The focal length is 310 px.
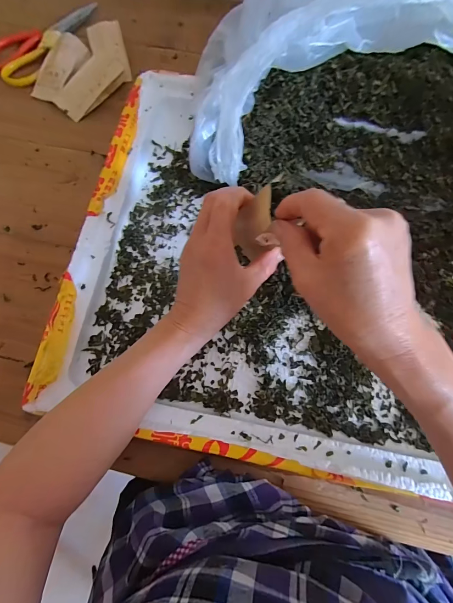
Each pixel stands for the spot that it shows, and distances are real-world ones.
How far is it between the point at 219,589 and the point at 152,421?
0.139 m

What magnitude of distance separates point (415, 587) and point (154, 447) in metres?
0.274

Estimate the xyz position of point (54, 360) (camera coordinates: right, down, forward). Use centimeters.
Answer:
(-17.3, 5.8, 30.9)

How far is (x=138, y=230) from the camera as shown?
0.385 metres

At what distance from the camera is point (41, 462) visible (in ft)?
0.810

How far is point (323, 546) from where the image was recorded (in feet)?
0.864

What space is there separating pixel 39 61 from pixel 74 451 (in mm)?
586

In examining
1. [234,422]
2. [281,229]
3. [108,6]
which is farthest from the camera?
[108,6]

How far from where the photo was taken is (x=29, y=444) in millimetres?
253

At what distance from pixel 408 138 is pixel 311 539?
18.64 inches

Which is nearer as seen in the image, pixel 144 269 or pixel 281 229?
pixel 281 229

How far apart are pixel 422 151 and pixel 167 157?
340mm

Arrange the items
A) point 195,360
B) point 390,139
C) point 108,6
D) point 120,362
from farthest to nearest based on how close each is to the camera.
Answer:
point 108,6
point 390,139
point 195,360
point 120,362

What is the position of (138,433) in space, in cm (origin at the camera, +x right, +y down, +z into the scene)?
(-8.4, 12.4, 29.4)

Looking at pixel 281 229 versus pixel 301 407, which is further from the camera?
pixel 301 407

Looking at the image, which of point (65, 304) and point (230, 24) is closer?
point (65, 304)

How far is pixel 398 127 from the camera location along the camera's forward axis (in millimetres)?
411

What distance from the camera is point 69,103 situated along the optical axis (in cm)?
46.2

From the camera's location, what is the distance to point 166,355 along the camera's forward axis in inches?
10.68

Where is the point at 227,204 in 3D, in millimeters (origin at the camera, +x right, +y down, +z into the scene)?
(0, -78, 249)

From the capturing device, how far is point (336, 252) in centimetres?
18.1

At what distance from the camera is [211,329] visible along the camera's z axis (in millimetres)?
275

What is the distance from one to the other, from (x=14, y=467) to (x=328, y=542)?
0.262 m
